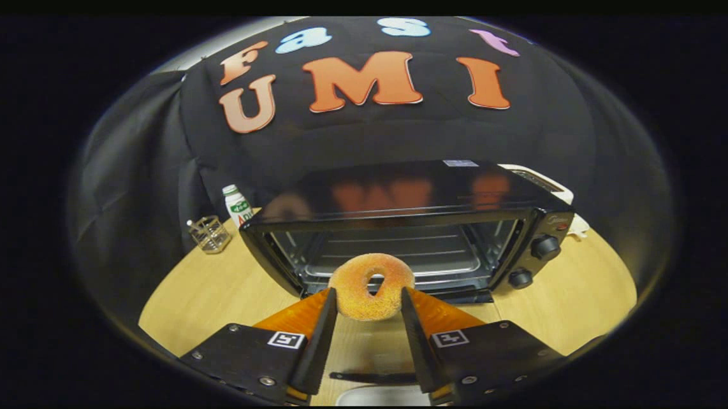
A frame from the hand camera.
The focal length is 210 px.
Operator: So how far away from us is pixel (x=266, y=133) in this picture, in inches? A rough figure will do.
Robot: I'd say 31 inches.
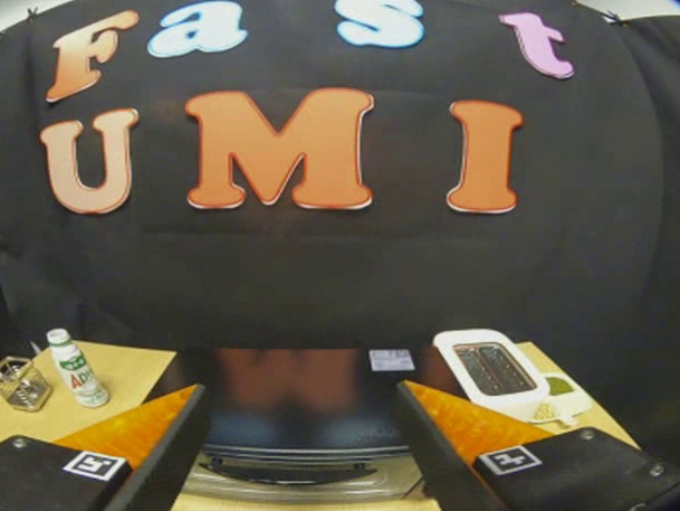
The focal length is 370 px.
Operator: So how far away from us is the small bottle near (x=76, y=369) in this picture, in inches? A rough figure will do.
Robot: I'd say 19 inches.
